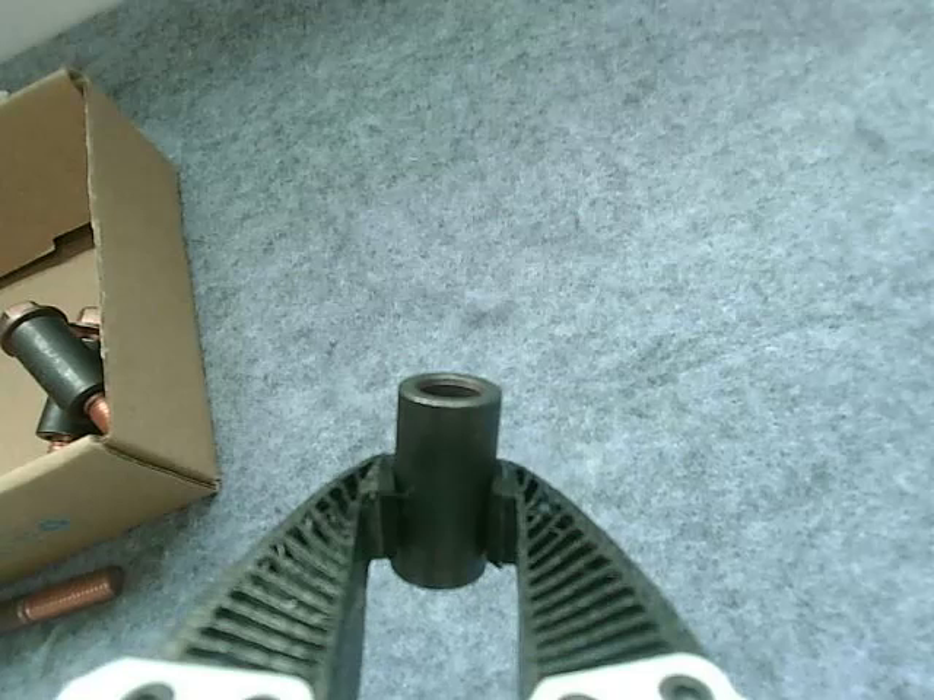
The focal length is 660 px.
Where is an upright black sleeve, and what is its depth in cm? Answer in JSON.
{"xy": [448, 422], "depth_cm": 10.9}
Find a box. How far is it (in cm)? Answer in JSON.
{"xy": [140, 292], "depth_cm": 20.9}
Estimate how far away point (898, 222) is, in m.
0.18
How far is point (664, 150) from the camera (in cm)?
21.5
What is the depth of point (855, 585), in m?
0.15
